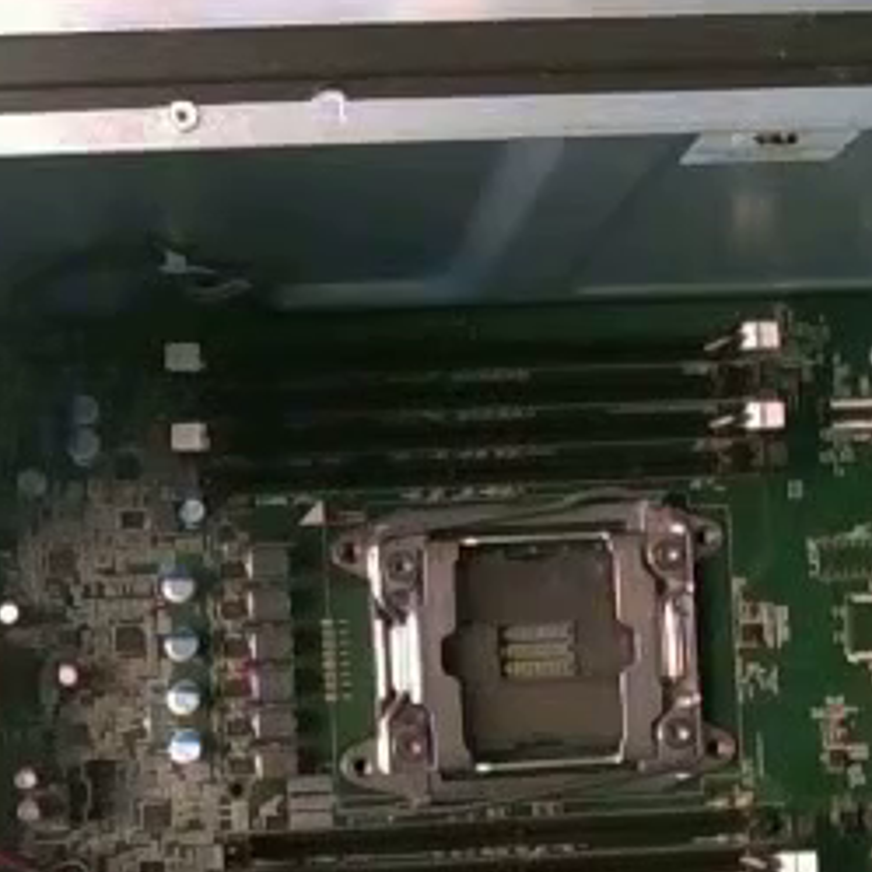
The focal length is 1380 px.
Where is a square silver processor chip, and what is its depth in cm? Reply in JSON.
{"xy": [534, 628], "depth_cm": 36.2}
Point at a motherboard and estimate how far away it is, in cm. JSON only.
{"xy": [432, 681], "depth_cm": 35.5}
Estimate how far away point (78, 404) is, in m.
0.36
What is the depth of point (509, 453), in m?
0.36
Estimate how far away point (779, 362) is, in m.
0.36
